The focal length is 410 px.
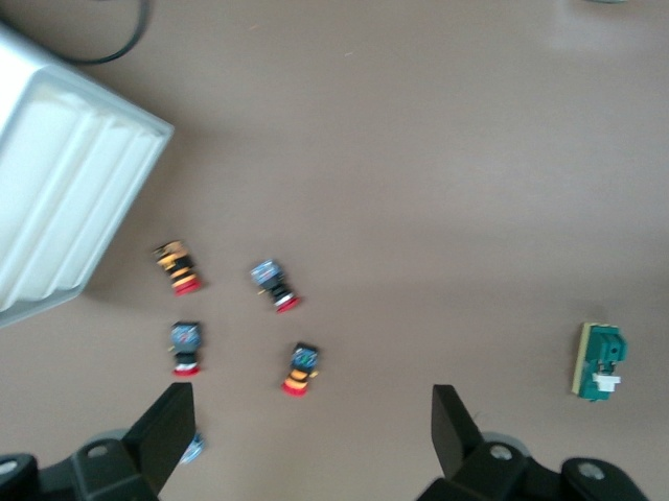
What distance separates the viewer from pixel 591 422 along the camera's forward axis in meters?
0.682

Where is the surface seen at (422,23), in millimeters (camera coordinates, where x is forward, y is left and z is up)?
(573, -121, 331)

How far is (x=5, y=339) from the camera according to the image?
1.966ft

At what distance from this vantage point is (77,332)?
1.984 ft

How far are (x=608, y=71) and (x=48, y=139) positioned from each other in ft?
2.378

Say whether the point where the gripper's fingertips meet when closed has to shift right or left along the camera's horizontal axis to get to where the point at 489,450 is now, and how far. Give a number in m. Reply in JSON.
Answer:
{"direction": "right", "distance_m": 0.050}

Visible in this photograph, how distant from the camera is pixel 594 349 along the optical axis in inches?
24.73

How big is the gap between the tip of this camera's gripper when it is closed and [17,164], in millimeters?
340

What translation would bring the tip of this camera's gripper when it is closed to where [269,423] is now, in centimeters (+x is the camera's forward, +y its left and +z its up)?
(48.0, 9.9, -20.7)

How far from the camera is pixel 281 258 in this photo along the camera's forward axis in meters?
0.608

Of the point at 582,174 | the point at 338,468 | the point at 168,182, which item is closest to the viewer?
the point at 168,182

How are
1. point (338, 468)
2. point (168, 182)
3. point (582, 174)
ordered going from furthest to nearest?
point (338, 468)
point (582, 174)
point (168, 182)

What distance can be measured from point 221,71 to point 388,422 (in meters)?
0.592

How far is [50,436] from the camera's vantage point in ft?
2.051

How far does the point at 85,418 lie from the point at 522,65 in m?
0.852

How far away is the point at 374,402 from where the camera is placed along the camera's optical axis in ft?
2.135

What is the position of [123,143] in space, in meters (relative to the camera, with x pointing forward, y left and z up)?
(0.482, 0.257, 0.134)

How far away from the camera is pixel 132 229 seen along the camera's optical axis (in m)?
0.588

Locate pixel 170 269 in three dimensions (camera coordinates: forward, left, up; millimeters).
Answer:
(568, 235, -21)

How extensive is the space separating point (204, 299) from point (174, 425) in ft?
1.632

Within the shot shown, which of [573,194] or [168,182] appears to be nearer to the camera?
[168,182]

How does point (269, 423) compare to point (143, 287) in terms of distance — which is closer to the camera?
point (143, 287)

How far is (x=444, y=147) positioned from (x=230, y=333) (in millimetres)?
428

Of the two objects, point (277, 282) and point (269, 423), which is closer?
point (277, 282)

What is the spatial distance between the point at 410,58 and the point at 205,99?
0.298 meters

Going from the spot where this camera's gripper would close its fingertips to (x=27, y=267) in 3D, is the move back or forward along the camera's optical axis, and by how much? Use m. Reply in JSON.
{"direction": "forward", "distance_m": 0.272}

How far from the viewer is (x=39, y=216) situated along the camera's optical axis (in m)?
0.397
